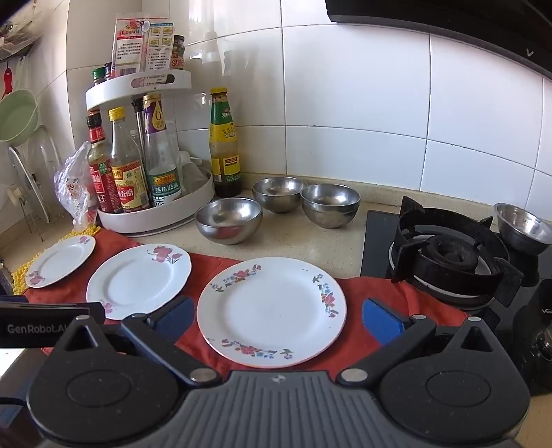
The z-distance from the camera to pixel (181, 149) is 69 cm.
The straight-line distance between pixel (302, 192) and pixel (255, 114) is 25 cm.
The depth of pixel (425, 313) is 25 cm.
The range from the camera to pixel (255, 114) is 57 cm.
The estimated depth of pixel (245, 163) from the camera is 65 cm.
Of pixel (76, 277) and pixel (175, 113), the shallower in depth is pixel (76, 277).
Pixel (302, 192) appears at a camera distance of 48 cm.
